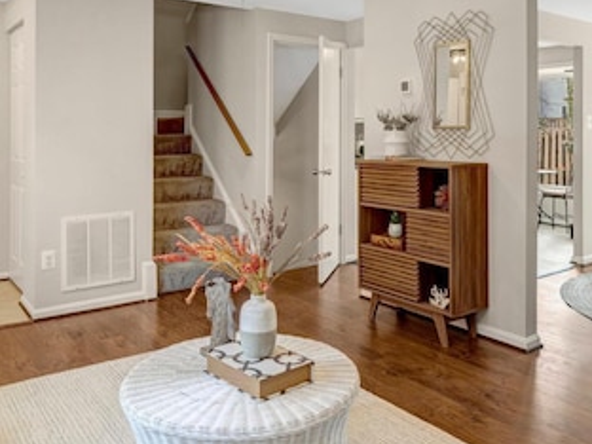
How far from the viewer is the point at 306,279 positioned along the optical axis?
528 cm

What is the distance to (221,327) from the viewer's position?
86.9 inches

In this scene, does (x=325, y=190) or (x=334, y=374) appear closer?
(x=334, y=374)

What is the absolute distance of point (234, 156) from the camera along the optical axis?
17.7 feet

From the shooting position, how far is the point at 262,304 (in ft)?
6.69

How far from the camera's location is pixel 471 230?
359 centimetres

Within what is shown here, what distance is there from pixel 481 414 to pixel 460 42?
2297 mm

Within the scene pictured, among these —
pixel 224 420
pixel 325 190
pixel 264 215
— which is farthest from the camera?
pixel 325 190

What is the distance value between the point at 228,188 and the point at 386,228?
6.06 ft

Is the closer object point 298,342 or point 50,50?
point 298,342

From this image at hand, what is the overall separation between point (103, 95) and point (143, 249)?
1229 mm

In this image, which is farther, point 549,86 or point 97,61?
point 549,86

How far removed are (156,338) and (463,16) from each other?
9.58 ft

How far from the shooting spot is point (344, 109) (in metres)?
5.26

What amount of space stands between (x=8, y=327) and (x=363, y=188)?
8.56 feet

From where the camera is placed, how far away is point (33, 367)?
3.39m

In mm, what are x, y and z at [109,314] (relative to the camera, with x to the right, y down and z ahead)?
(-1352, 650, 4318)

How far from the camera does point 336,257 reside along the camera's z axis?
18.2 ft

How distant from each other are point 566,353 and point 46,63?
3925mm

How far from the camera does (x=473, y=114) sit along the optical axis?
3.69 meters

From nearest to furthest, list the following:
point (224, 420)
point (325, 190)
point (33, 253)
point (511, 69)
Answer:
point (224, 420) → point (511, 69) → point (33, 253) → point (325, 190)

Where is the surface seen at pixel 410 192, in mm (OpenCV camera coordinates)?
(771, -205, 3771)

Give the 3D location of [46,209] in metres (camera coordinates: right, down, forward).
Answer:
(-1.76, -0.10, 4.14)
